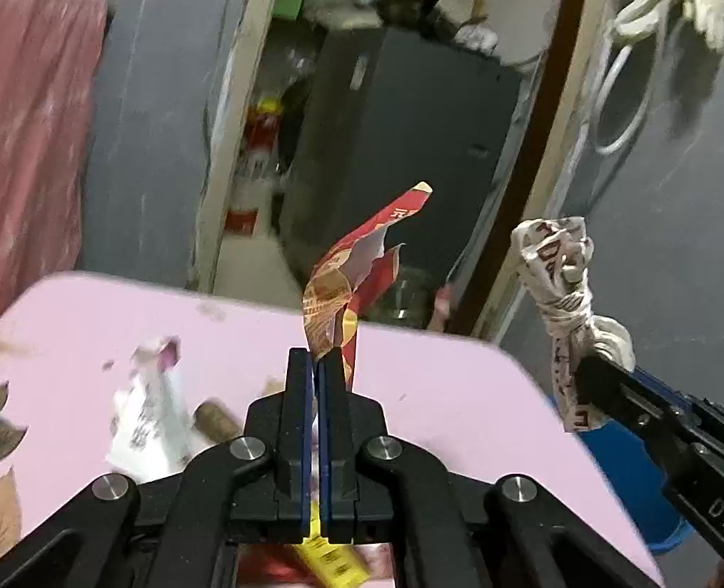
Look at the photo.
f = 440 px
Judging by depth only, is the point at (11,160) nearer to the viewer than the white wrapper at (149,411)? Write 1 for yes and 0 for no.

0

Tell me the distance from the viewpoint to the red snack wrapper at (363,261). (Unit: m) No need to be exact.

0.14 m

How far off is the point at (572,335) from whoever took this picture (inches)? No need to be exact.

6 in

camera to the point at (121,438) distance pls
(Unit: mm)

202 mm

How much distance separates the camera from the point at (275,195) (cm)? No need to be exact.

167 cm

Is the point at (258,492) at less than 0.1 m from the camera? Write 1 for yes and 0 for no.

1

